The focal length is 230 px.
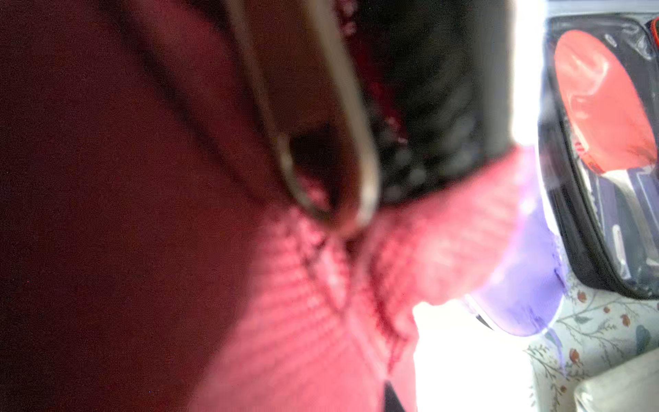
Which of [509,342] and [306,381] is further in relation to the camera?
[509,342]

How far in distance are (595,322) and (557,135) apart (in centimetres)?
17.6

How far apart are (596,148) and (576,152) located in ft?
0.069

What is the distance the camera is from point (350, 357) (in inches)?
2.51

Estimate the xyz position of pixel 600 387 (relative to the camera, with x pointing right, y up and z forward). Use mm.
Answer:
(245, -154, 208)

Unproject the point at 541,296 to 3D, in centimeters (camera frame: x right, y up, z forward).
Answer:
(18.2, -7.3, 19.8)

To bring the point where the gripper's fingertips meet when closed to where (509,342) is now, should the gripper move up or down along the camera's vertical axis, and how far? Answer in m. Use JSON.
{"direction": "down", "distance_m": 0.064}

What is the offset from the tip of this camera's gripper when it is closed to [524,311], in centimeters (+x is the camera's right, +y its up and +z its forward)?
(16.4, -3.3, 9.9)

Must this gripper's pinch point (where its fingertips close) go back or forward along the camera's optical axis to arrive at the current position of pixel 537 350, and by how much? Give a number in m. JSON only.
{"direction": "forward", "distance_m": 0.114}

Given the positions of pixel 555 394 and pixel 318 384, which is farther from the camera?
pixel 555 394

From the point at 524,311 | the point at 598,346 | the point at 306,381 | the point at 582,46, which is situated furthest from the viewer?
the point at 582,46

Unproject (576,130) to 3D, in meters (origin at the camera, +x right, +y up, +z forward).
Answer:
(0.239, 0.067, 0.223)

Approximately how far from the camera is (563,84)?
0.748ft

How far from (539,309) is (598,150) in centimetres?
15.9

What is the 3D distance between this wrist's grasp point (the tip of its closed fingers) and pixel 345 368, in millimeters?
36

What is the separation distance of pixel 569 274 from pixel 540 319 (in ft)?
0.252

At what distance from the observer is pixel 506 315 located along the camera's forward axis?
0.193 metres

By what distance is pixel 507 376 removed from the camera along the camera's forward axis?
0.653 ft

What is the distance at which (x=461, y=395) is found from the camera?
0.619 feet

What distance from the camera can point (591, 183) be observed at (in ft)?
0.727

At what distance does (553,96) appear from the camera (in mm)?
229

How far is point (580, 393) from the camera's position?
0.208 meters

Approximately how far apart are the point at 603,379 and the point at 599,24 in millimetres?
343

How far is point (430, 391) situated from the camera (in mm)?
184

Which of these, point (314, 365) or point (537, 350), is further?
point (537, 350)

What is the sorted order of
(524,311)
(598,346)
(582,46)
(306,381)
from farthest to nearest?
(582,46), (598,346), (524,311), (306,381)
